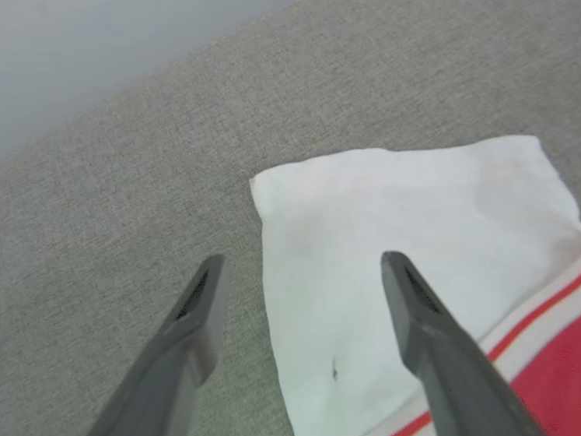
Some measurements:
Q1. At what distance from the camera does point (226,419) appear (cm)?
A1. 16.1 cm, roughly.

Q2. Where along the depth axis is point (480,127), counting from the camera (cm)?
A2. 18.5 cm.

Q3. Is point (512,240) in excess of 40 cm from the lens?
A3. No.

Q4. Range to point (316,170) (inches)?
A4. It's about 7.4 in away.

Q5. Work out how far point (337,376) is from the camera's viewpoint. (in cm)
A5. Maybe 15.8 cm.

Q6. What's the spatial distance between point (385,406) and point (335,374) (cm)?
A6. Approximately 2.4 cm.

